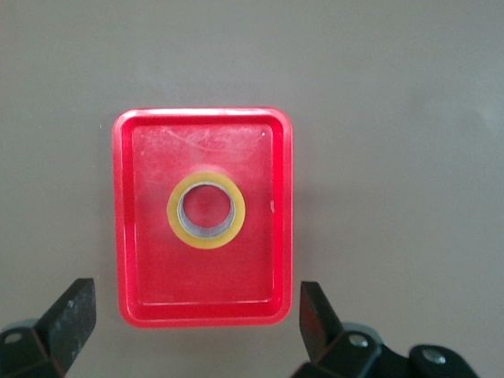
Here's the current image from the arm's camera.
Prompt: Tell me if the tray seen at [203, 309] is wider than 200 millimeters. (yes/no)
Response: Yes.

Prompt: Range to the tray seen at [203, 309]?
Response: 55 centimeters.

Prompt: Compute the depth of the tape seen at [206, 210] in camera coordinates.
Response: 55 centimeters.

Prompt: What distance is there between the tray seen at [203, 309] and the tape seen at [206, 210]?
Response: 16 centimeters.

